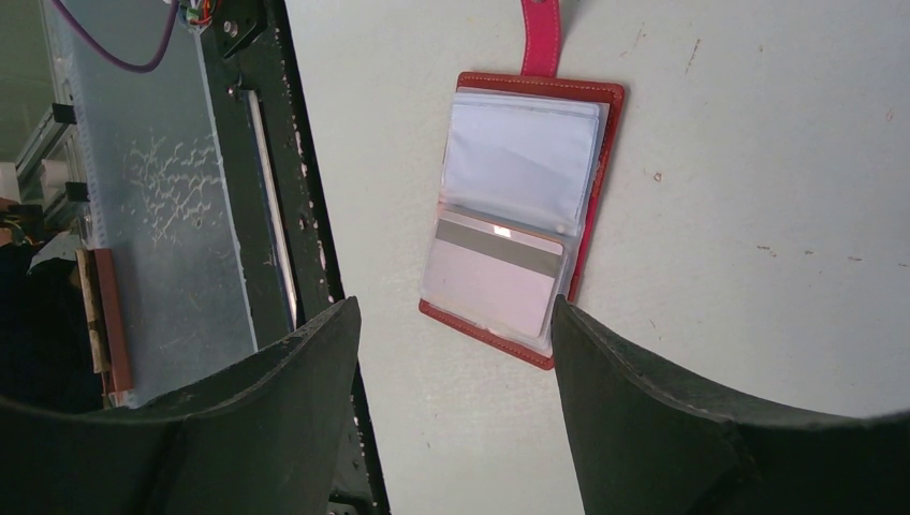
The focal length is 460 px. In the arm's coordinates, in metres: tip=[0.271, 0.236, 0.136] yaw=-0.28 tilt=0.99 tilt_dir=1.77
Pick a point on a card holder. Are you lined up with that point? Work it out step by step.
Card holder: pixel (494, 279)
Where the gripper would land if it went straight down: (588, 276)
Error right in the image ≈ -0.052 m
Error up in the image ≈ -0.004 m
Image right, in the arm's axes = (cos(yaw), sin(yaw)) = (cos(-0.28), sin(-0.28)) = (0.961, -0.276)
Image up, in the arm's axes = (-sin(yaw), cos(yaw)) = (0.276, 0.961)
Move = error right × image right + error up × image up = -0.052 × (0.961, -0.276) + (-0.004) × (0.276, 0.961) = (-0.051, 0.011) m
New position = tip + move = (0.271, 0.236) + (-0.051, 0.011) = (0.220, 0.247) m
Length of the move = √((-0.051)² + 0.011²) = 0.052 m
Lined up (within 0.02 m)? 0.052 ≥ 0.02, so no
